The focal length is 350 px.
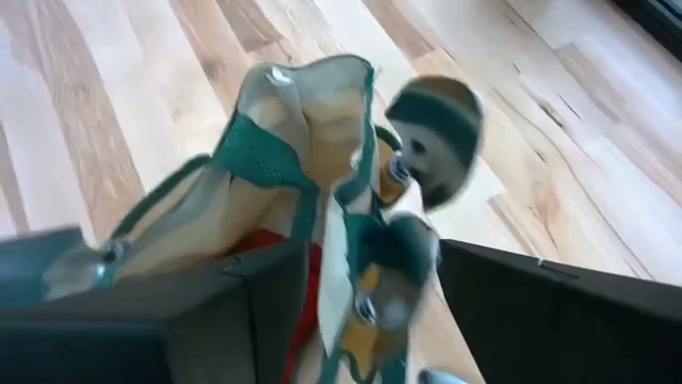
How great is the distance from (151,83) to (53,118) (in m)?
0.090

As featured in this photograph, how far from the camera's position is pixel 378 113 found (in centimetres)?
30.8

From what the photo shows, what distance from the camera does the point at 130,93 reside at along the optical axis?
1.042 feet

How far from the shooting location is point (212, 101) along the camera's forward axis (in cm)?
31.4

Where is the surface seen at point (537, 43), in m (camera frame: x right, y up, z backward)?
(0.193, 0.149, -0.338)

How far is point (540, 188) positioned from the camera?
28.5cm

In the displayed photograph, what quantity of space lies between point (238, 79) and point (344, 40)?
0.361 ft

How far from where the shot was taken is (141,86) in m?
0.320

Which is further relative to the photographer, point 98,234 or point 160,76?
point 160,76

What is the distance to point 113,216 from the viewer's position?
0.907 ft

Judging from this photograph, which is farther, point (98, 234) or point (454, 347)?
point (98, 234)

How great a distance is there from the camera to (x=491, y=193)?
0.284 metres

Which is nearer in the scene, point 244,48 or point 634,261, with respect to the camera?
point 634,261

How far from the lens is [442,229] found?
0.273 metres

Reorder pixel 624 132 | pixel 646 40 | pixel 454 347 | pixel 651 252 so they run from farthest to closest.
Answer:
pixel 646 40 > pixel 624 132 > pixel 651 252 > pixel 454 347

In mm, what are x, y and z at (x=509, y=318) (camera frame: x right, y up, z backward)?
(37, -27, -75)

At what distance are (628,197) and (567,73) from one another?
12.7 cm

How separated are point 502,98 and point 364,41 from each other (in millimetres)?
141

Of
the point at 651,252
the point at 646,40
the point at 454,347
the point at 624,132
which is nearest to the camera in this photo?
the point at 454,347

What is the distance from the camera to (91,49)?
0.335m

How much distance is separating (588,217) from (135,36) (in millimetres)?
444

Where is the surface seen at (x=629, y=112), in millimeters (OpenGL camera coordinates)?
(261, 75, -311)

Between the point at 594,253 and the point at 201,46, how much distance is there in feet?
1.278
